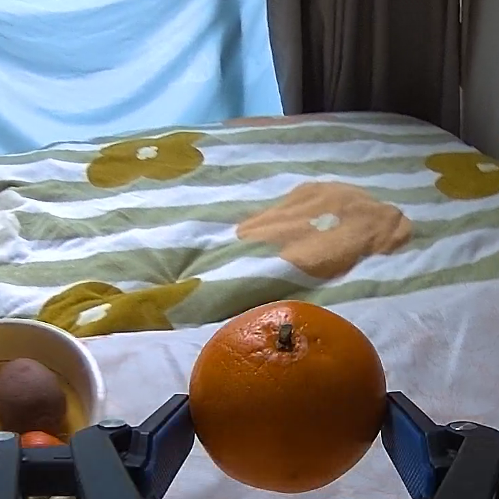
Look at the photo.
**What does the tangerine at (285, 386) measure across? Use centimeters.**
Around 5.3 centimeters, I'd say.

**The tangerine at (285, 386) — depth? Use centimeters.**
Roughly 12.7 centimeters.

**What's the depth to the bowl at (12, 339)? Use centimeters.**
Approximately 33.5 centimeters.

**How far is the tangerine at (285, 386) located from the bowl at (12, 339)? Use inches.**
My estimate is 11.5 inches.

